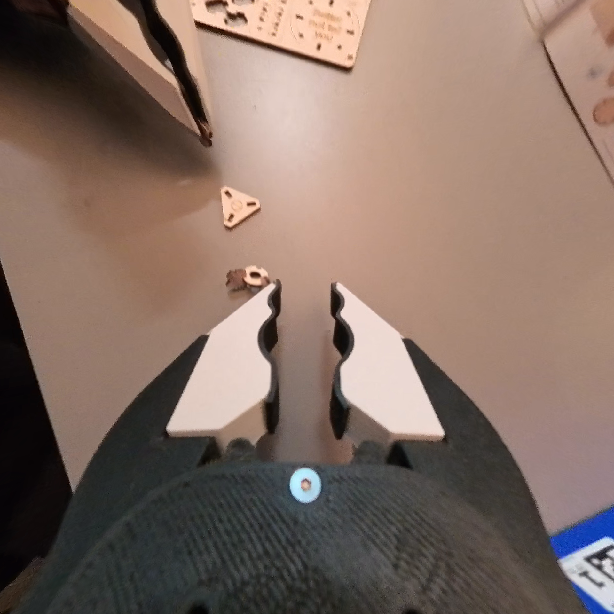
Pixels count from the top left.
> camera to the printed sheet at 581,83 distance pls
8.0 inches.
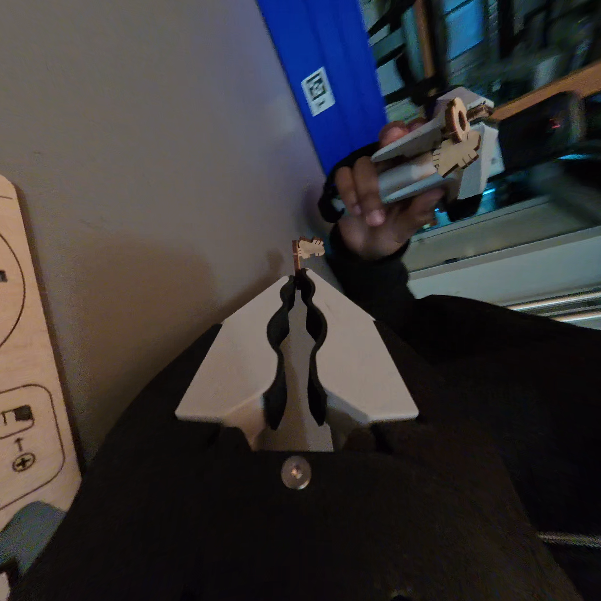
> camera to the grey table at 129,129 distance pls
4.3 inches.
